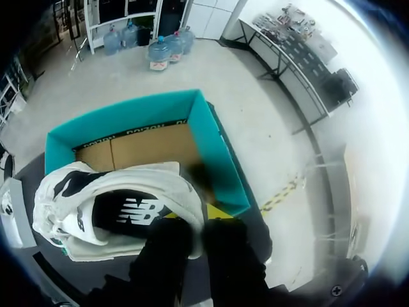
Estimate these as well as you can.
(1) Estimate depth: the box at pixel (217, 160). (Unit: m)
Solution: 0.31 m
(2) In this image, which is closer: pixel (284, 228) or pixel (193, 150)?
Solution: pixel (193, 150)
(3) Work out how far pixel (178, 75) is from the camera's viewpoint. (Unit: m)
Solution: 1.49 m
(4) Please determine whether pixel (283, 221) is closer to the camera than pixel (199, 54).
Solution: yes
